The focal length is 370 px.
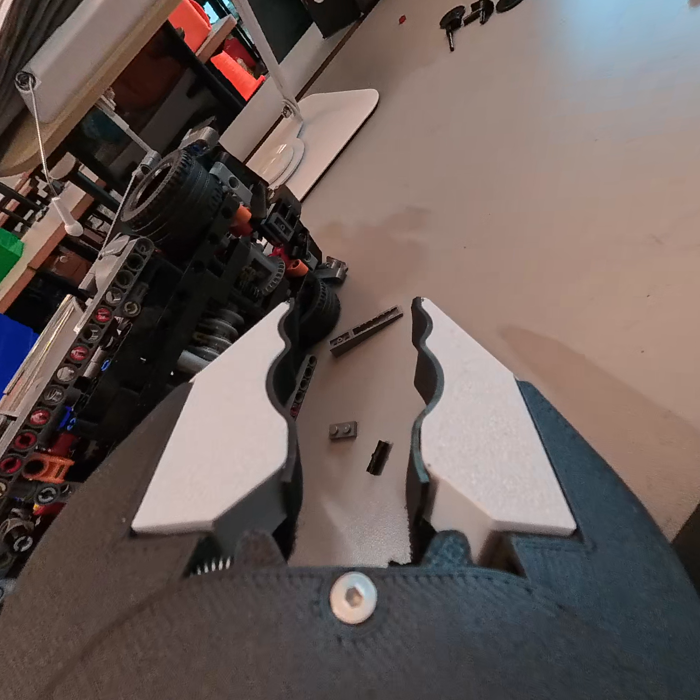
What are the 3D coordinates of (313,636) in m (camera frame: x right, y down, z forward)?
(-0.004, 0.035, 0.047)

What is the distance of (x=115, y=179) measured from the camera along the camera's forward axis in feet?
3.559

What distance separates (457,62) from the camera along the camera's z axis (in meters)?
0.298

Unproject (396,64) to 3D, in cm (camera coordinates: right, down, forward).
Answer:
(4.6, -28.2, 35.9)

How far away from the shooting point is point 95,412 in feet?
0.479

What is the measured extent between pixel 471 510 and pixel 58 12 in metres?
0.356

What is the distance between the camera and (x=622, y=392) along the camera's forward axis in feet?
0.449

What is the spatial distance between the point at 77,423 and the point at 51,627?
0.359ft

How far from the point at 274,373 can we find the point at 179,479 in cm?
3.4

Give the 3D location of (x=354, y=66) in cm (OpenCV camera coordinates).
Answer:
(0.5, -32.2, 41.4)

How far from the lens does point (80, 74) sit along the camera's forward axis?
0.808 ft

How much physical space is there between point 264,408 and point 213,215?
4.81 inches

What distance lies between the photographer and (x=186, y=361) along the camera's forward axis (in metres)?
0.173

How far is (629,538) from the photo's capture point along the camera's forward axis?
2.34 inches

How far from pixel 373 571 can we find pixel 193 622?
0.024m

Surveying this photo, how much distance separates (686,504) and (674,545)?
0.61 inches

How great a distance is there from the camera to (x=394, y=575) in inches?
2.05

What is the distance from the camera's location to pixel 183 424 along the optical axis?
0.268 ft
